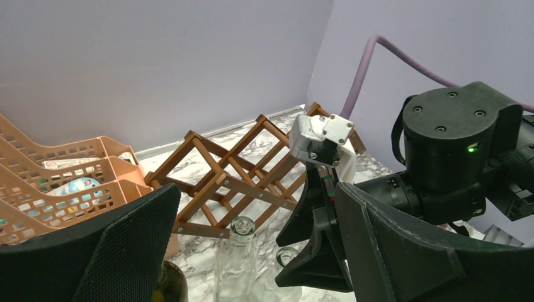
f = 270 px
Looking at the image, is the bottle at [236, 270] situated on the gripper's left or right?
left

How far away along the pointing direction is the bottle at [236, 270] from the gripper fingertips?
26 millimeters

